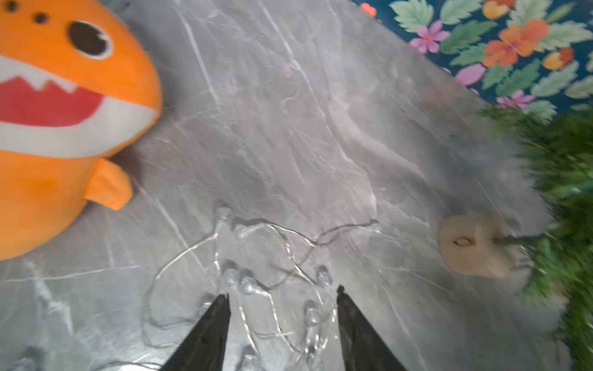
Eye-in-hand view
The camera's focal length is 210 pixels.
**Question:** The bulb @ (313,317) — how far ahead of the fingertips along the approach axis?
**Answer:** Looks like 0.082 metres.

**Question:** what's the forward distance to the orange shark plush from the fingertips along the gripper's axis
**Answer:** That'd be 0.087 metres.

**Question:** how much sideways and how much vertical for the gripper to target the orange shark plush
**Answer:** 0.134 metres to the left and 0.082 metres up, roughly.

